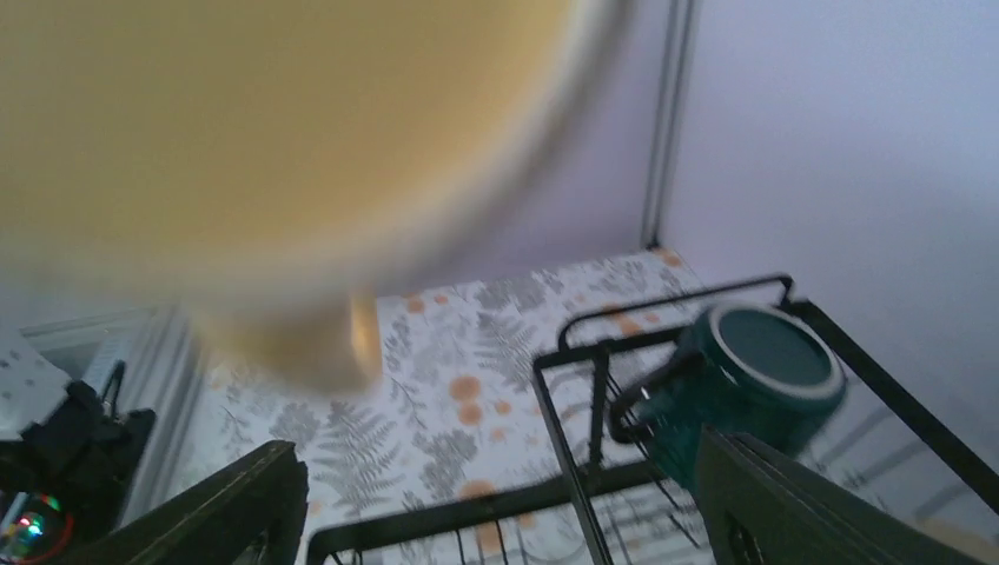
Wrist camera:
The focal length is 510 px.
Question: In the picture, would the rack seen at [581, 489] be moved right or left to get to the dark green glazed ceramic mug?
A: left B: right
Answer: B

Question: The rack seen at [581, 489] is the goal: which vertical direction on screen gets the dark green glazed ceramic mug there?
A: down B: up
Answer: A

